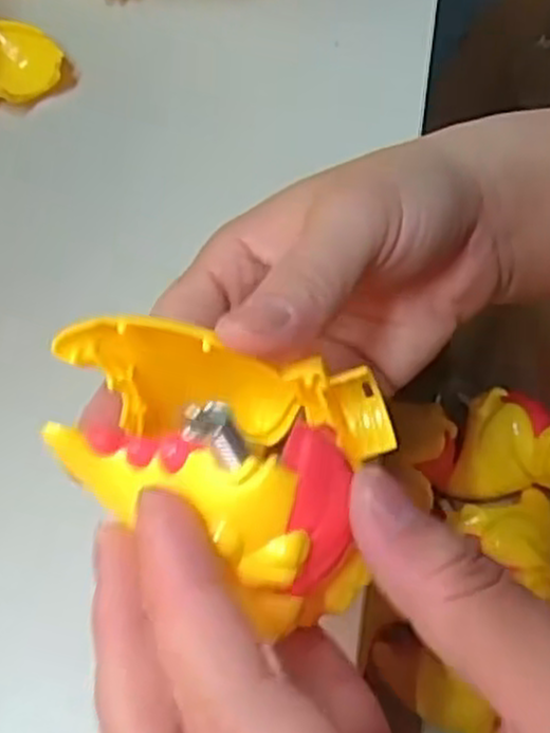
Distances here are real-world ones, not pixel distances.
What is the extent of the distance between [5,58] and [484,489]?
29.8 cm

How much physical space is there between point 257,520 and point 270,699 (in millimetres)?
32

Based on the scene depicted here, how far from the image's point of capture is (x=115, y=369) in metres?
0.204

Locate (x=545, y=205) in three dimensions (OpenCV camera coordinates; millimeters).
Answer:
(87, -52, 265)

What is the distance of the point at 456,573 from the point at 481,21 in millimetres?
950

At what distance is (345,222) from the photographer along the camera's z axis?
0.219m

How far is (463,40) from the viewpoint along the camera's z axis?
3.259 feet

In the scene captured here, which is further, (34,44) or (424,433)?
(424,433)

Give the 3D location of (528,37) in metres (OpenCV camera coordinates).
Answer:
(0.311, -0.402, 0.983)

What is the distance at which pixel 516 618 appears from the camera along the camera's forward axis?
161 millimetres

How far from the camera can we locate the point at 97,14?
0.383m

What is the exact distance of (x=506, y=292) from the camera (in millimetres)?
282

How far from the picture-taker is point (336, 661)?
201mm

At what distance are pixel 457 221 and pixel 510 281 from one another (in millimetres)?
44

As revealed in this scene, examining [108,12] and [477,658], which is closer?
[477,658]

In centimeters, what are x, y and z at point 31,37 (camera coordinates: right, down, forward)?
(-10.5, -14.2, 35.8)

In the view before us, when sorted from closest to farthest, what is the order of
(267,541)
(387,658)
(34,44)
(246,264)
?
(267,541) → (246,264) → (34,44) → (387,658)

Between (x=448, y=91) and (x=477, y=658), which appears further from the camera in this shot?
(x=448, y=91)

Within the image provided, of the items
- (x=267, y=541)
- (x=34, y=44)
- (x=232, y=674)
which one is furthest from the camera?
(x=34, y=44)

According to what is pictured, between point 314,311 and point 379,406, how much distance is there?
31 mm

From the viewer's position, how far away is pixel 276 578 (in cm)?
16.6

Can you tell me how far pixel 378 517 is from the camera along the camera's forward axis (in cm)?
17.2
